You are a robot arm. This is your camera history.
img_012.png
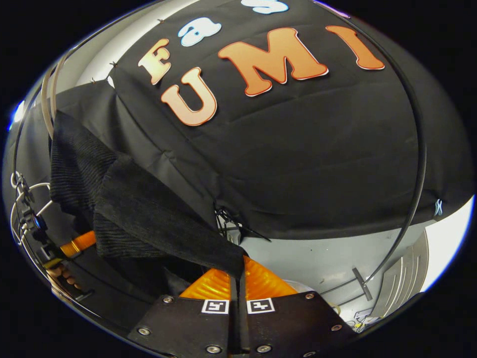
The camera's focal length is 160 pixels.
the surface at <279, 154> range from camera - 75.2cm
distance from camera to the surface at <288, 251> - 104.6cm
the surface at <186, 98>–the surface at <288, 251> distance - 134.4cm
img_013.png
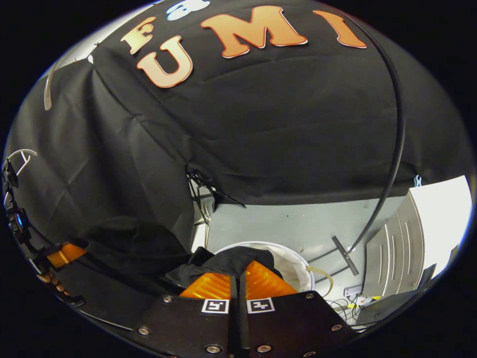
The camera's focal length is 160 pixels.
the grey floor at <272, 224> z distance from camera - 108.7cm
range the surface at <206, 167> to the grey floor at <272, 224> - 66.4cm
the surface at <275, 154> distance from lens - 86.9cm
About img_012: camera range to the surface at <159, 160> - 98.7cm
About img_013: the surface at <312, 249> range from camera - 81.3cm
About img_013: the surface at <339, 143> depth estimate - 68.9cm
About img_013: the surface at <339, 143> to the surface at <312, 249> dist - 73.0cm
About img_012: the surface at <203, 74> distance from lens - 60.3cm
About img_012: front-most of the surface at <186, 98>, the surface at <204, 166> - the surface at <186, 98>
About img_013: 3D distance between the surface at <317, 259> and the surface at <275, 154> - 77.0cm
